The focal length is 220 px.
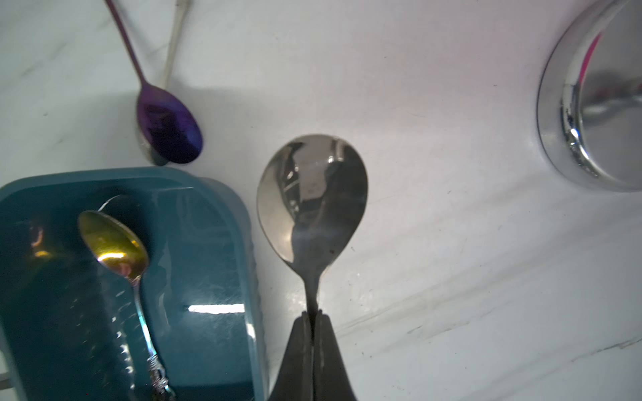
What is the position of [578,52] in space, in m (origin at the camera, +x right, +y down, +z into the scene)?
(0.196, -0.101, 0.165)

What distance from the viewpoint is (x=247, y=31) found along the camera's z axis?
0.176 m

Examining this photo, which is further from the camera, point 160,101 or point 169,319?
point 169,319

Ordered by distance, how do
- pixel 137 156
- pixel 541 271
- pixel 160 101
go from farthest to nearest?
pixel 541 271
pixel 137 156
pixel 160 101

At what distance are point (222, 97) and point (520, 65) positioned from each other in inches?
9.61

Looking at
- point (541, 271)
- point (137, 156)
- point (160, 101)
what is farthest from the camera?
point (541, 271)

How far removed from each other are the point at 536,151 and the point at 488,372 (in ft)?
0.679

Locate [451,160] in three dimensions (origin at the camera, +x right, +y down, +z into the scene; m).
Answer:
(0.121, -0.032, 0.194)

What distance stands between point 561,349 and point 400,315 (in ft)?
0.556

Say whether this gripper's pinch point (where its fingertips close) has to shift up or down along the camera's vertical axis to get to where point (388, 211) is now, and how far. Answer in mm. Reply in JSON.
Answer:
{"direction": "up", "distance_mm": 42}

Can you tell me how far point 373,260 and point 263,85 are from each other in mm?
171

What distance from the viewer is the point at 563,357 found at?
0.227 metres

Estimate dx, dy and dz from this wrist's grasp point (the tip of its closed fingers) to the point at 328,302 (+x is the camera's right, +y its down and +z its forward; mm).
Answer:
(15, 41, 120)

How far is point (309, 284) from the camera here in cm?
8.3

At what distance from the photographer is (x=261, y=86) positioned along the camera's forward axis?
183 millimetres

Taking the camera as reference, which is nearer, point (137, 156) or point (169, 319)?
point (137, 156)

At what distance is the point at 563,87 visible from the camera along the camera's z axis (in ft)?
0.560

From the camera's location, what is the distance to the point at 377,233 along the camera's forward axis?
20.4cm

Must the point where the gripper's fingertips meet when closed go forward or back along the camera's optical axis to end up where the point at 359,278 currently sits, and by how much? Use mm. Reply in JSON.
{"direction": "forward", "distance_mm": 116}

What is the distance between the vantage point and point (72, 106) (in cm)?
18.4

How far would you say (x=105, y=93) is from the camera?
0.600 feet

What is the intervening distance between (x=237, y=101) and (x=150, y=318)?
0.204 meters

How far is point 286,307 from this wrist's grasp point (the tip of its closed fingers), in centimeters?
13.1

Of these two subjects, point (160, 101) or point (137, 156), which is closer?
point (160, 101)

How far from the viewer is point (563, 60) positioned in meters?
0.171

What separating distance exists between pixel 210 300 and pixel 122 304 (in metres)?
0.081

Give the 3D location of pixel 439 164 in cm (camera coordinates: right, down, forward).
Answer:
(11.1, -2.9, 19.4)
